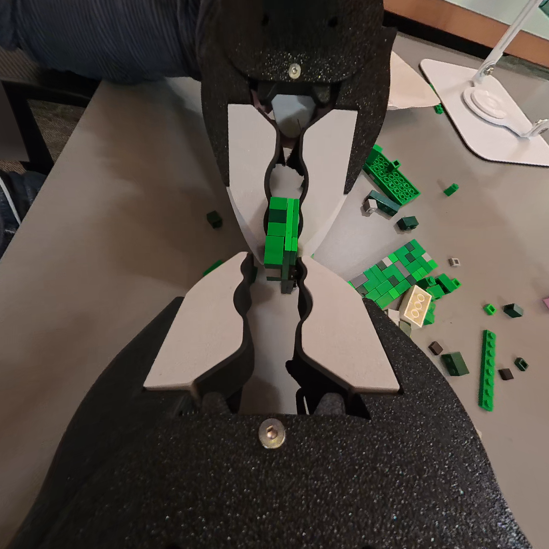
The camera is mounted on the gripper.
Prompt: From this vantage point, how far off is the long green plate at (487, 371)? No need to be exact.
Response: 18cm

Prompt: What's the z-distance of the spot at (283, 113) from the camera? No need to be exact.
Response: 14cm

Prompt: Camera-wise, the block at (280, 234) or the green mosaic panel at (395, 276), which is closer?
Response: the block

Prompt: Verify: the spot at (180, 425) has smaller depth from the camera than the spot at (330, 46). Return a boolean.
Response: true

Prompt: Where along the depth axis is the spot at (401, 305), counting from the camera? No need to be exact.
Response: 19cm

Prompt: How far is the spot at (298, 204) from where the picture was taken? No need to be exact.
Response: 13cm

